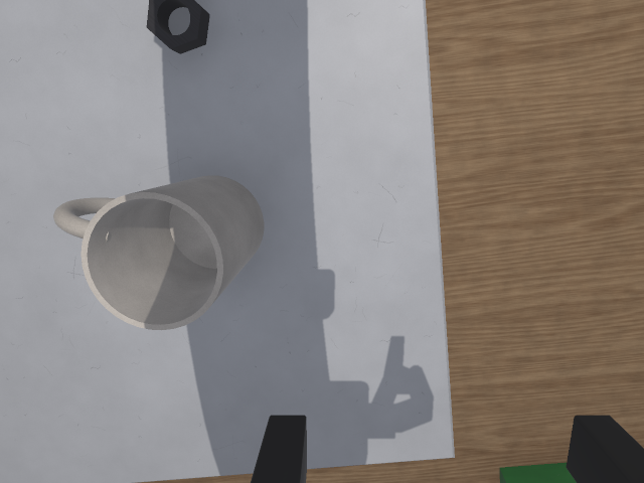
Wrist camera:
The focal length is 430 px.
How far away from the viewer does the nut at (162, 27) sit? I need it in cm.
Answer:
Estimated at 27.5 cm.
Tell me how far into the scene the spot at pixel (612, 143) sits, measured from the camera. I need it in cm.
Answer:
About 113.4 cm from the camera.
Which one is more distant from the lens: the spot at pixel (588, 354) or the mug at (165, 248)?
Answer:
That would be the spot at pixel (588, 354).
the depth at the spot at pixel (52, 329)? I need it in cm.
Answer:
Estimated at 34.2 cm.
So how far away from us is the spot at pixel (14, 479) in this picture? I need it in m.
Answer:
The depth is 0.377 m.
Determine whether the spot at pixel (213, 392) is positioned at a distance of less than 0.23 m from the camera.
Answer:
No
